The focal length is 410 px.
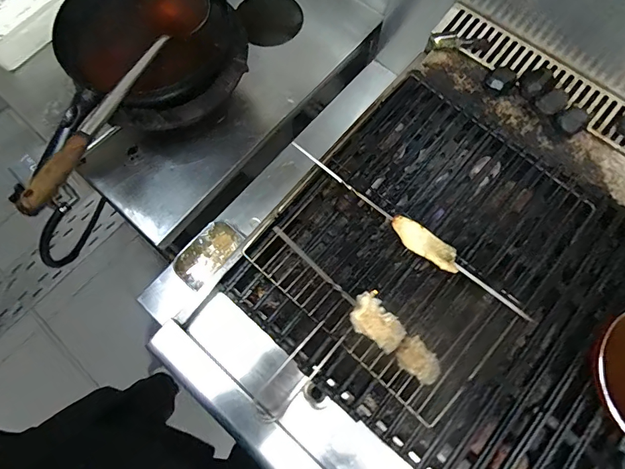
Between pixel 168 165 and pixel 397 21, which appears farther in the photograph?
pixel 397 21

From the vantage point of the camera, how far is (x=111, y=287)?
5.165 feet

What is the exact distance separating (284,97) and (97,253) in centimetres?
108.2

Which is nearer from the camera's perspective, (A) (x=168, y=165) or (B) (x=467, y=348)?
(B) (x=467, y=348)

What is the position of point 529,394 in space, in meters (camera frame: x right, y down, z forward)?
(0.277, 0.202, 0.554)

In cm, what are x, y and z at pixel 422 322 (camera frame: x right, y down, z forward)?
(14.5, 11.4, 56.1)

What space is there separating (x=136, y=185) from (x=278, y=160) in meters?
0.302

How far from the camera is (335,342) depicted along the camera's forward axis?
1.832ft

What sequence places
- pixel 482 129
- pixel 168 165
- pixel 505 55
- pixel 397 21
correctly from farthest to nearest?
pixel 397 21
pixel 168 165
pixel 505 55
pixel 482 129

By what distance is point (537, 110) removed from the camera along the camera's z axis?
25.79 inches

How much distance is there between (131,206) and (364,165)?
1.562 feet

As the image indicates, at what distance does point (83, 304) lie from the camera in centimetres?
155.5

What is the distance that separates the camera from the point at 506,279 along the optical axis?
57.2cm

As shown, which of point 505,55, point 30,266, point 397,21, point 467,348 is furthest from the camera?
point 30,266

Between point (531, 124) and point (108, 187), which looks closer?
point (531, 124)

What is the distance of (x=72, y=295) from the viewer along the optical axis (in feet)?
5.030

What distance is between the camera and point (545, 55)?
0.679m

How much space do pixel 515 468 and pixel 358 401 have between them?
207mm

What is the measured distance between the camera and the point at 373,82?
3.243ft

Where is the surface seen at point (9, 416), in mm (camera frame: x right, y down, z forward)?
(-1055, 628, 1460)

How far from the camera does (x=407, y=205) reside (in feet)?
1.978

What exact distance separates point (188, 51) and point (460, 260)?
54.0 centimetres

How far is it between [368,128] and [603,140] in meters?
0.375
